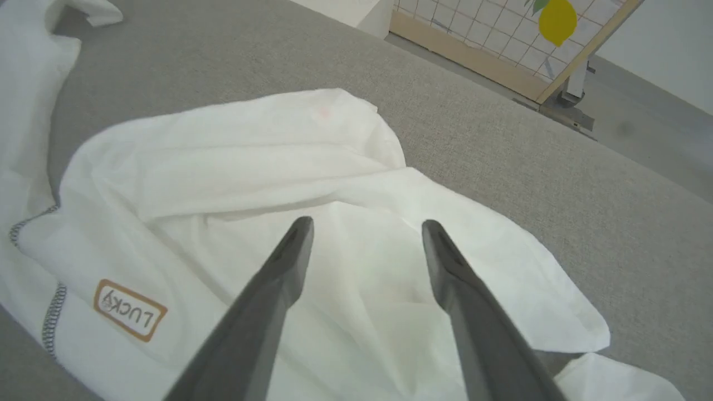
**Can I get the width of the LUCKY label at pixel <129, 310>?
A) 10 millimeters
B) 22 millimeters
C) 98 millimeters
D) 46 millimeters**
B

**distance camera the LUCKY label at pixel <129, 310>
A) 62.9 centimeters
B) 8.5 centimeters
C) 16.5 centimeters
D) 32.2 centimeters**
C

